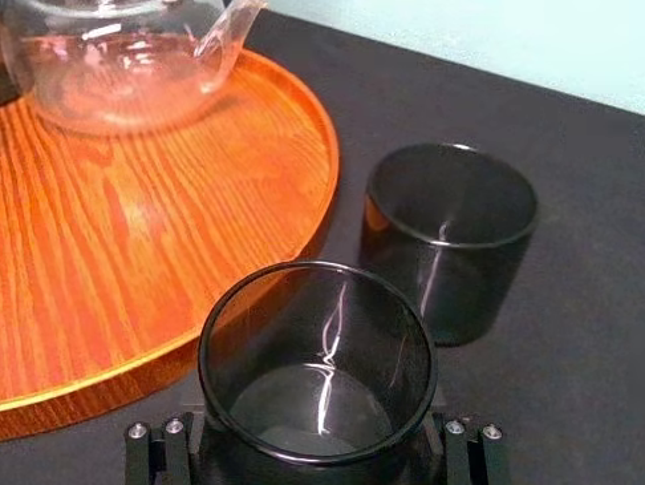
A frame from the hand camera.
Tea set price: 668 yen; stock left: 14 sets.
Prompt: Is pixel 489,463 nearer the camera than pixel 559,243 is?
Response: Yep.

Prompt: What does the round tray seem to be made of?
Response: It seems to be made of wood.

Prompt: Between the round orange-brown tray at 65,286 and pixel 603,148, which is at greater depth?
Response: Pixel 603,148.

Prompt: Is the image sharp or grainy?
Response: Grainy

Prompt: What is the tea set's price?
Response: The tea set costs 668 yen.

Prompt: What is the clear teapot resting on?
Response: A round tray

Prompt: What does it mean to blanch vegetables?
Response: Boil briefly, then chill quickly

